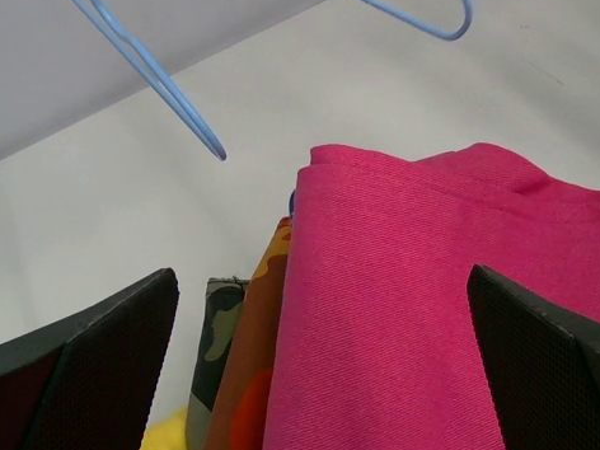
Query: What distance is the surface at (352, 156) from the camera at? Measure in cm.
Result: 26 cm.
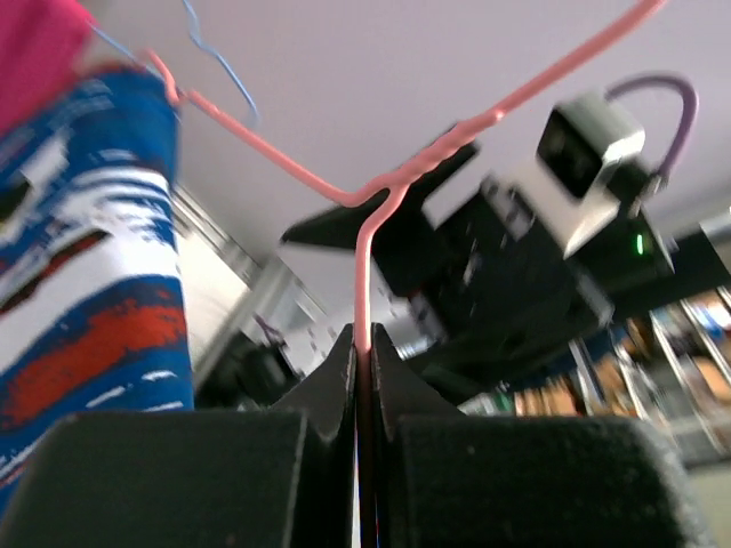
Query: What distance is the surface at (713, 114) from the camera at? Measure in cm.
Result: 62 cm.
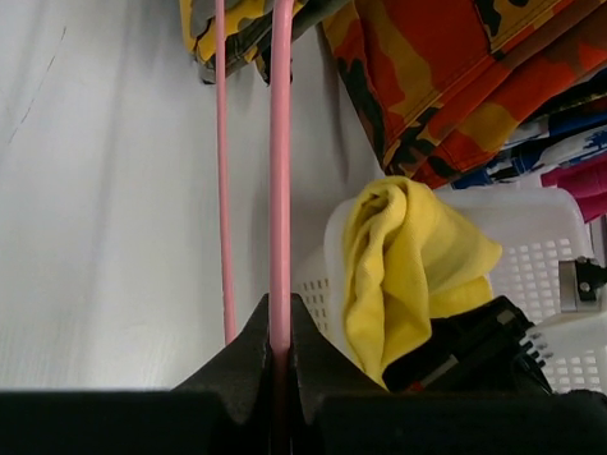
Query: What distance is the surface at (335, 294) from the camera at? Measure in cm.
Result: 30 cm.
